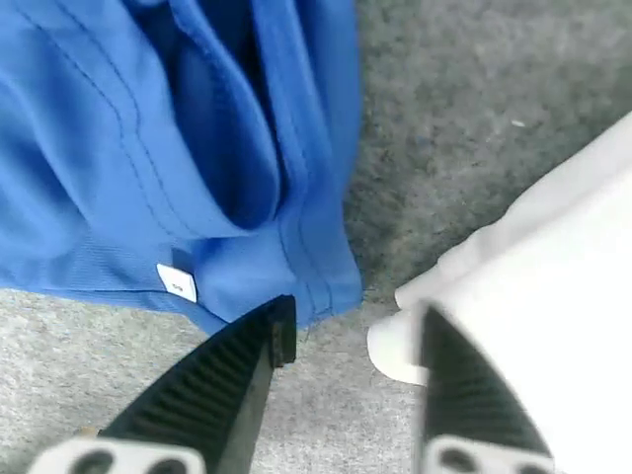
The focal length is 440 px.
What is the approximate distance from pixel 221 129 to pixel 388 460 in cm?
19.5

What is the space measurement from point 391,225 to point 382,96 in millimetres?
43

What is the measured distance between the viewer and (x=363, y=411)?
0.211 metres

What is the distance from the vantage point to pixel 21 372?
0.233 m

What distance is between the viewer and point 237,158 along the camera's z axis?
0.408 ft

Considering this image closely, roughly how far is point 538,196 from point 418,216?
0.116ft

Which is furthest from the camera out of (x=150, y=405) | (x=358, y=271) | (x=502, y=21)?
(x=358, y=271)

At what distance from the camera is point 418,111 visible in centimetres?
12.2

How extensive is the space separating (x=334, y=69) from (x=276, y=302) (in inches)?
2.53

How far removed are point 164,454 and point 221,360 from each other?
0.029m

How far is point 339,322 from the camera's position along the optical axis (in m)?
0.177

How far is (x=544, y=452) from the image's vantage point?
7.8 cm

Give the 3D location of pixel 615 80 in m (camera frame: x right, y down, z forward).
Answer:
(0.072, -0.039, 0.111)

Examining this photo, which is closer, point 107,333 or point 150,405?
point 150,405

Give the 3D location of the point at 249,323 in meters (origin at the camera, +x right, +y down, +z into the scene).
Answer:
(-0.020, 0.022, 0.116)

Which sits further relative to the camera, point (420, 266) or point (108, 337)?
point (108, 337)

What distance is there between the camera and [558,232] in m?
0.114

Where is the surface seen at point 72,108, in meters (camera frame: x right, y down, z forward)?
(-0.068, -0.035, 0.120)

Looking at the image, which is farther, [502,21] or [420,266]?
[420,266]

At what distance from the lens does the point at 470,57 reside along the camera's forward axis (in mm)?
113

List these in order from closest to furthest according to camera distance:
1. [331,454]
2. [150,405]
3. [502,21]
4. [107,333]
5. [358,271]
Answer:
[150,405] < [502,21] < [358,271] < [107,333] < [331,454]

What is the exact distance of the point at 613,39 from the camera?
0.347 ft

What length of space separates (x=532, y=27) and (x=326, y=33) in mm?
50
